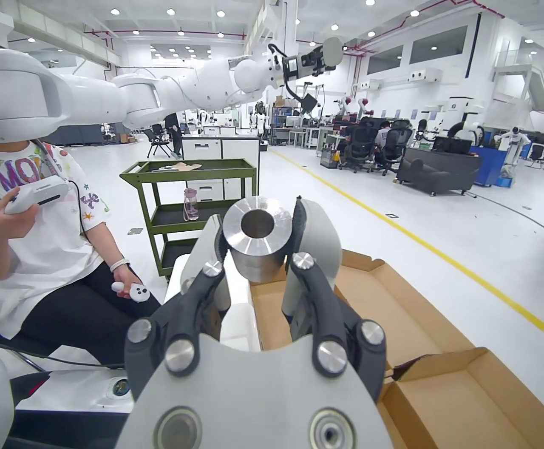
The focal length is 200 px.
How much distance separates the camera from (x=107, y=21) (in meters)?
5.19

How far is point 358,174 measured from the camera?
3.91m

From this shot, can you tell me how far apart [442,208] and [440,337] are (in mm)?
2845

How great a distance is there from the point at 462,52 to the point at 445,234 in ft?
17.02

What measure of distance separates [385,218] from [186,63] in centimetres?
721.9

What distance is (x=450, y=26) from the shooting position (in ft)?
13.49

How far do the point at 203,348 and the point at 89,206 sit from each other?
2.987 ft

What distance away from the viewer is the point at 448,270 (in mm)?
1474

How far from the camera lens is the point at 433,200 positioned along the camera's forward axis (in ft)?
9.08

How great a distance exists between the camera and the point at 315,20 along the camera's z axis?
5.14m

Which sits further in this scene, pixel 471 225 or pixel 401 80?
pixel 401 80

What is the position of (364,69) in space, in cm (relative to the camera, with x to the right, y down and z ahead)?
(305.7, -446.7, 593.3)

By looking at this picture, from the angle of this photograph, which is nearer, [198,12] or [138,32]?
[198,12]

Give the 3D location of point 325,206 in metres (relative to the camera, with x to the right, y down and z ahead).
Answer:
(0.750, -0.106, 2.522)

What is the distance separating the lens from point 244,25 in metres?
5.72

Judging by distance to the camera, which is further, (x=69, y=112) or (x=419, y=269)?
(x=419, y=269)

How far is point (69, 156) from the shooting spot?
0.69m

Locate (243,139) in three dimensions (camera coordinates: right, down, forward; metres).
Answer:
(-0.195, -0.683, 1.831)

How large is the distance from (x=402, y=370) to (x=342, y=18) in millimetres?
7423

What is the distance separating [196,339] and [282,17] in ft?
19.36

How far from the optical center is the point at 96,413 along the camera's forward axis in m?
0.48

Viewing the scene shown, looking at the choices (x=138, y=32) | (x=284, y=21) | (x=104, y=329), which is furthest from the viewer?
(x=138, y=32)

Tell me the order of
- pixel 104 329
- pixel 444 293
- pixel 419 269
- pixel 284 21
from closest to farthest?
pixel 104 329, pixel 444 293, pixel 419 269, pixel 284 21
